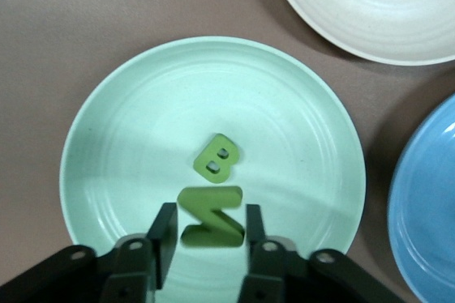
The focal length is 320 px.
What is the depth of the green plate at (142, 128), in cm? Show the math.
Actual span ≈ 18.5 cm
Opposite edges: (64, 144), (360, 147)
Apparent span = √((360 - 64)² + (147 - 144)²) = 296 px
Depth = focal length · actual span / apparent span = 320 · 18.5 / 296 = 20.0 cm
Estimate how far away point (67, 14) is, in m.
0.21
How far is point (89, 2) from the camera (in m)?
0.21
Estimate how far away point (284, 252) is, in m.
0.12
